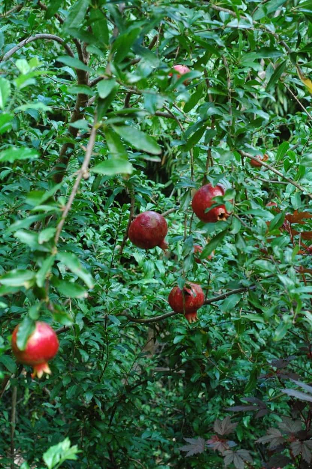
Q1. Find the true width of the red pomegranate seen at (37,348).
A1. 82 mm wide.

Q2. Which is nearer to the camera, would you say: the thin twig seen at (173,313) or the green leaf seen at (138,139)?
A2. The green leaf, by the look of it.

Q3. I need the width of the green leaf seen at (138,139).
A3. About 27 mm, judging by the image.

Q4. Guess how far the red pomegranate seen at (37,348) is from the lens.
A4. I'd say 1138 mm.

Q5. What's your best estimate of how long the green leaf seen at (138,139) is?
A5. About 84 mm.

